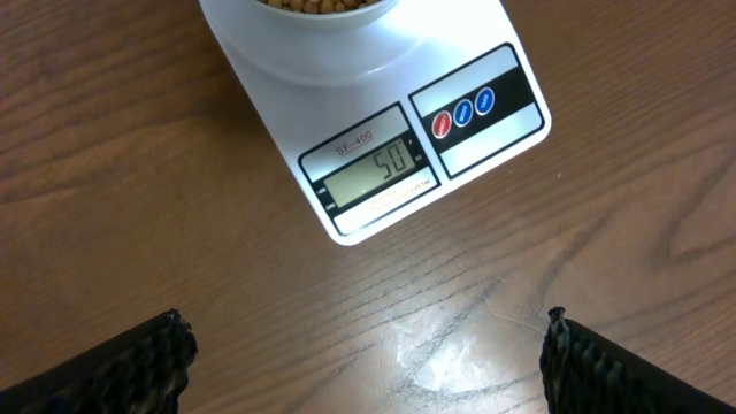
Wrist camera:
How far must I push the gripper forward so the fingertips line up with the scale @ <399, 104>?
14.7 cm or so.
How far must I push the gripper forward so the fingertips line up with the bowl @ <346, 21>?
12.2 cm or so.
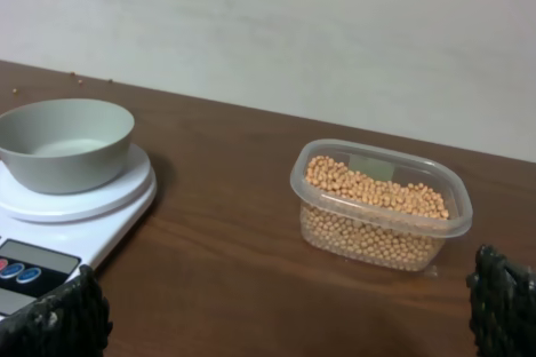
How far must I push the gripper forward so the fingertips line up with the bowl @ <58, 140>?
28.3 cm or so.
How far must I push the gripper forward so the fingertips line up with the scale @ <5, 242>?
16.7 cm or so.
